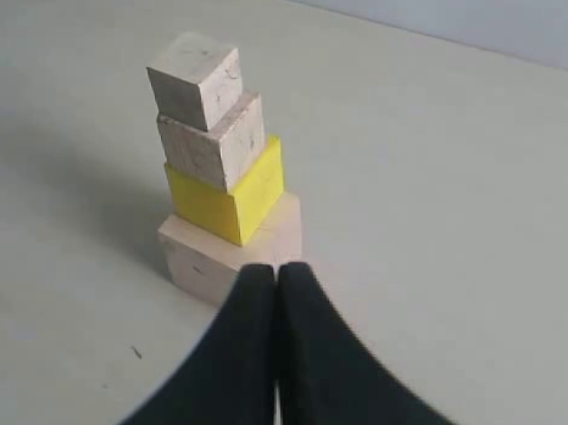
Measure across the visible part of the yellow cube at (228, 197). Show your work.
Actual size ≈ 8.2 cm
Edge pixels: (177, 211), (283, 183)
Size in pixels = √((283 - 177)² + (211 - 183)²) = 110 px
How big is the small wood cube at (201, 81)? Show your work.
Actual size ≈ 5.7 cm
Edge pixels: (154, 61), (238, 97)
Size in pixels = √((238 - 154)² + (97 - 61)²) = 91 px
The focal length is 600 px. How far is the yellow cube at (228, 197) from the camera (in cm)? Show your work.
Depth = focal length × actual size / size in pixels = 600 × 8.2 / 110 = 44.7 cm
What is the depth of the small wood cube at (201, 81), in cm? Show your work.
Depth = focal length × actual size / size in pixels = 600 × 5.7 / 91 = 37.6 cm
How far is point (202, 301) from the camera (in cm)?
50.3
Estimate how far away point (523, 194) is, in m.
0.55
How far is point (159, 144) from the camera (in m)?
0.64
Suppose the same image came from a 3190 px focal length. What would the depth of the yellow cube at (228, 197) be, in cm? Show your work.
Depth = focal length × actual size / size in pixels = 3190 × 8.2 / 110 = 237.8 cm
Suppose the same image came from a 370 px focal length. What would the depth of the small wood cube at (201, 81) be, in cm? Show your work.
Depth = focal length × actual size / size in pixels = 370 × 5.7 / 91 = 23.2 cm
